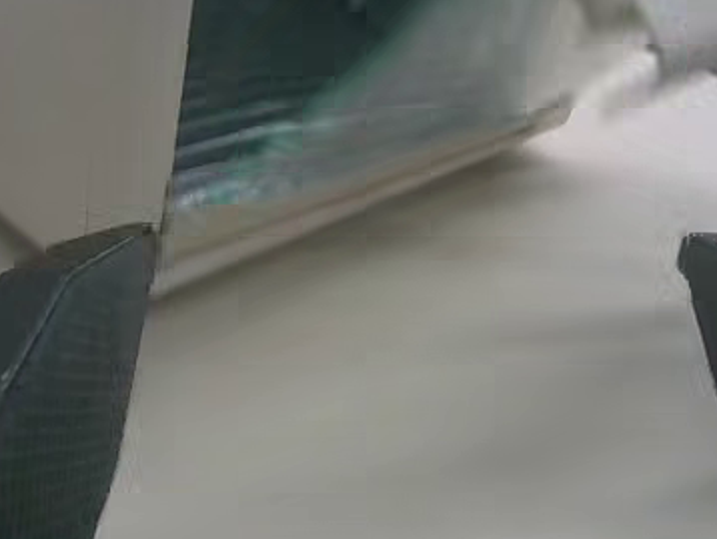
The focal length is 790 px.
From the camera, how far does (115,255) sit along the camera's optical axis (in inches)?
3.33

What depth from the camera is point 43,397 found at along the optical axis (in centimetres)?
6.8

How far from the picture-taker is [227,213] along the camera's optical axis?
0.232 metres

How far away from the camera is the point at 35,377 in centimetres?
6.6

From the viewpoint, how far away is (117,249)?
0.086 meters

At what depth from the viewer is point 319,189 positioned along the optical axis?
270 millimetres

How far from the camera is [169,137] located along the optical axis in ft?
0.759

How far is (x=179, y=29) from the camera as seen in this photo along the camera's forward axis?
207mm

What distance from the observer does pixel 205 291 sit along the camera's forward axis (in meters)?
0.269

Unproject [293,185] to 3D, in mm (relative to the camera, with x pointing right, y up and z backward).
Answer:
(-21, 28, -258)

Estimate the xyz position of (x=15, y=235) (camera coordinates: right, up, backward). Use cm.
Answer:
(-12.0, 1.2, -27.6)

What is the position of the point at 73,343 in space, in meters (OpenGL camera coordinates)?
(-0.026, -0.007, -0.074)
